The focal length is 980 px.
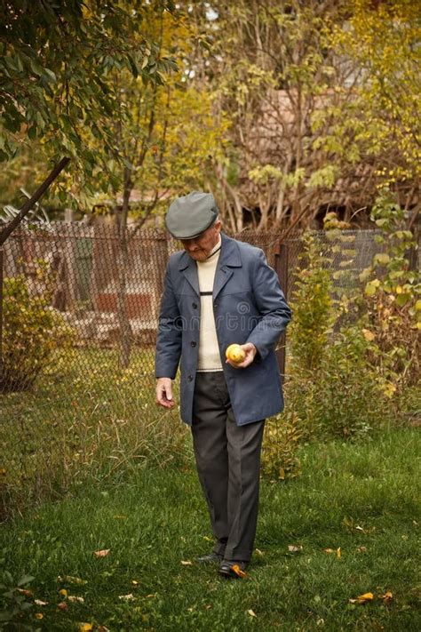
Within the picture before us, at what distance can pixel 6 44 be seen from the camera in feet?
16.0

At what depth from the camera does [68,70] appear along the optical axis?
5402mm

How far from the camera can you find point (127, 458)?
7.24m

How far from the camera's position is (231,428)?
5379 mm

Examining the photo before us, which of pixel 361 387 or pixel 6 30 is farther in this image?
pixel 361 387

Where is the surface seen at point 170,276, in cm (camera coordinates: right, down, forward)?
(-22, -22, 552)

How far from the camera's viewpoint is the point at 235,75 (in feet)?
62.4

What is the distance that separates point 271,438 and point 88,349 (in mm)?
1525

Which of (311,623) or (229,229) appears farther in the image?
(229,229)

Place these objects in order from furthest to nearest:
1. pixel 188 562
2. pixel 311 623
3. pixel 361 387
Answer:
pixel 361 387
pixel 188 562
pixel 311 623

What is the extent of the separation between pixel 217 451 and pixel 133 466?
6.09ft

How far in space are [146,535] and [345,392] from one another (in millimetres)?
3478

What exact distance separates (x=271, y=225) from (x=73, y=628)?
1700 cm

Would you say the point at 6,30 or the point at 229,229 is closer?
the point at 6,30

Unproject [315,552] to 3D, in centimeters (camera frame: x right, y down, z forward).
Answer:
(62, 140, 581)

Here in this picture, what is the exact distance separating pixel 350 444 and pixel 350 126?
9.91 meters

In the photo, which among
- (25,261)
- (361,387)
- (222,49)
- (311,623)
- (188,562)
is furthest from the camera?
(222,49)

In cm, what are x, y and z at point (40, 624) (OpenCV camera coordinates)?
(-79, 144, 459)

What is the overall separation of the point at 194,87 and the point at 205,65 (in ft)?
4.16

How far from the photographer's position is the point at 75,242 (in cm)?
712

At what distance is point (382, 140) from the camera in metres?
17.6

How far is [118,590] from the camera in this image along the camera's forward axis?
516cm

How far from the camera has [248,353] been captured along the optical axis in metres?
5.07
